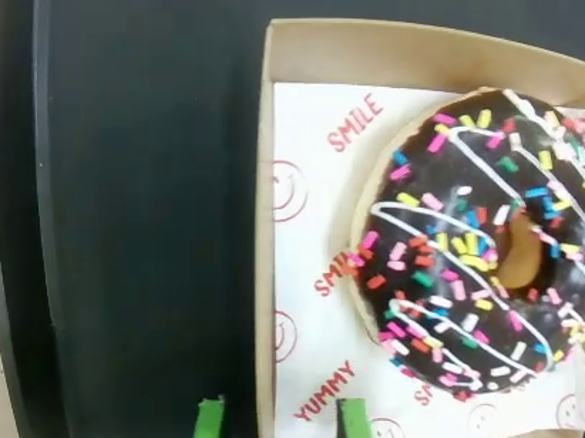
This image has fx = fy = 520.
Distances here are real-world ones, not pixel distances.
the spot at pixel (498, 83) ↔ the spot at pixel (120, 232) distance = 11 cm.
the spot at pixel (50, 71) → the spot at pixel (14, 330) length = 7 cm.
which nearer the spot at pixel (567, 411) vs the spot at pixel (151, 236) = The spot at pixel (151, 236).
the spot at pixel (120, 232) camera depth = 13 cm.
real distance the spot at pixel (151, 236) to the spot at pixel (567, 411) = 16 cm.
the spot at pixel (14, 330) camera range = 13 cm.
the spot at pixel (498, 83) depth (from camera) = 14 cm.
